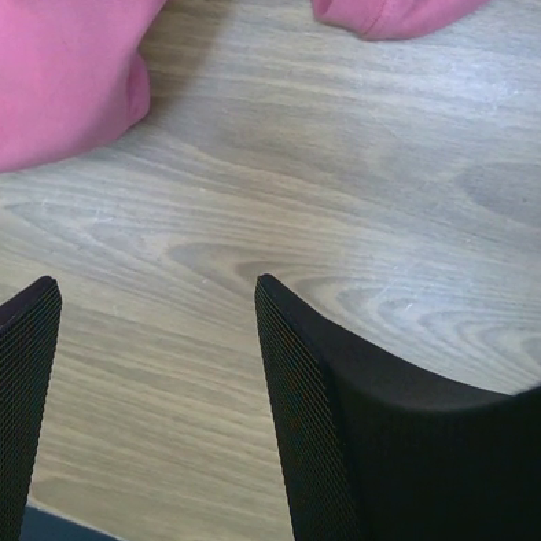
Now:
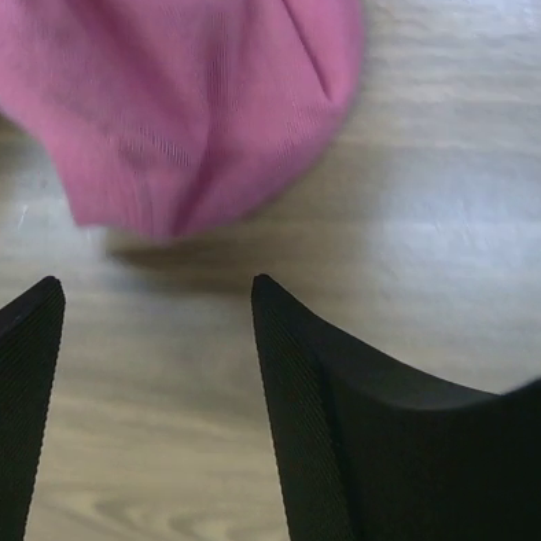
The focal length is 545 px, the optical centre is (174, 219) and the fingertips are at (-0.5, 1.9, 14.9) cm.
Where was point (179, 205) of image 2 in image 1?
[409, 8]
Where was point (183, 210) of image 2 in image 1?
[405, 14]
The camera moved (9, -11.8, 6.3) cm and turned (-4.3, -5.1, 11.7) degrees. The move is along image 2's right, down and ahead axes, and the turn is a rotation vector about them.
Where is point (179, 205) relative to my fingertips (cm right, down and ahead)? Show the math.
Match in image 1: (409, 8)
Lens distortion: small
With the camera's turn undone = (409, 8) rotated by (4.3, 5.1, -11.7) degrees = (422, -103)
Shift in y = -103 - 205 = -308 px
Pixels from centre = -103 - 219 = -322 px
Depth = (focal length × move down - pixels from centre × move ahead) / shift = (545 × (-11.8) - (-322) × 6.3) / (-308) = (-6431 - (-2028.6)) / (-308) = -4402.4 / (-308) = 14.3 cm
Right of the camera = (x - centre x) × depth / focal length = (179 - 174) × 14.3 / 545 = 0.1 cm
Down from the camera = (y - centre y) × depth / focal length = (205 - 219) × 14.3 / 545 = -0.4 cm
From the fingertips = (right, down, depth) - fingertips = (0.1, -0.4, 14.3) - (-0.5, 1.9, 14.9) = (0.6, -2.3, -0.6) cm
Would the fingertips close on that exact spot? no
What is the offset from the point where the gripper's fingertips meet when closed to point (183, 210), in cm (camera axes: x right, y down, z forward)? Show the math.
Match in image 1: (405, 14)
Lens distortion: small
With the camera's turn undone = (405, 14) rotated by (4.3, 5.1, -11.7) degrees = (419, -95)
Shift in y = -95 - 210 = -305 px
Pixels from centre = -95 - 219 = -314 px
Depth = (focal length × move down - pixels from centre × move ahead) / shift = (545 × (-11.8) - (-314) × 6.3) / (-305) = (-6431 - (-1978.2)) / (-305) = -4452.8 / (-305) = 14.6 cm
Right of the camera = (x - centre x) × depth / focal length = (183 - 174) × 14.6 / 545 = 0.2 cm
Down from the camera = (y - centre y) × depth / focal length = (210 - 219) × 14.6 / 545 = -0.2 cm
From the fingertips = (right, down, depth) - fingertips = (0.2, -0.2, 14.6) - (-0.5, 1.9, 14.9) = (0.7, -2.1, -0.3) cm
Would the fingertips close on that exact spot? maybe
